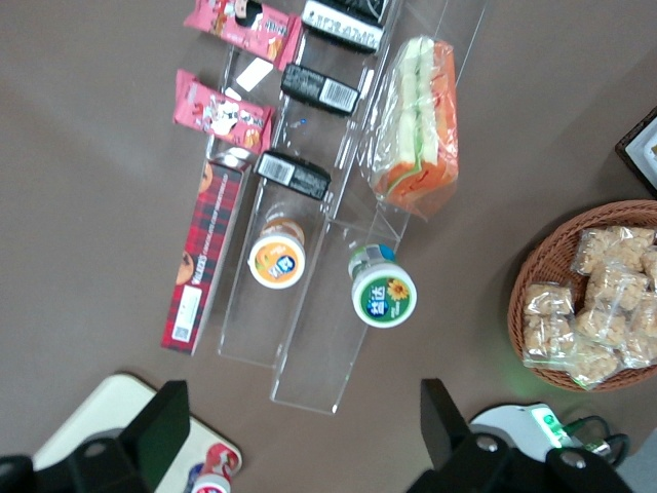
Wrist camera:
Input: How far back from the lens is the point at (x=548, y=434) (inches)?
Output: 23.3
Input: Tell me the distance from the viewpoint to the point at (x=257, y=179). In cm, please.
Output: 52.0
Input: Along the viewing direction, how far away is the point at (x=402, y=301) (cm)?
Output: 34.0
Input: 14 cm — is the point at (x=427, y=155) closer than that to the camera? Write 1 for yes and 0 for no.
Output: 0
